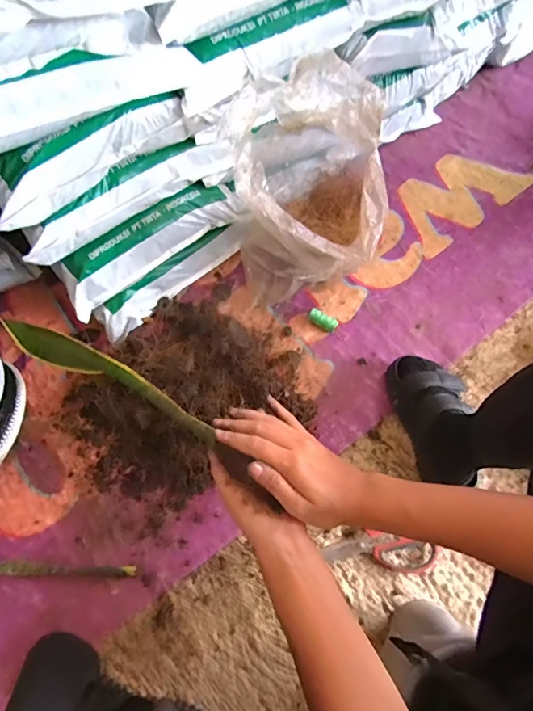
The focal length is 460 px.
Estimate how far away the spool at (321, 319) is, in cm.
81.6
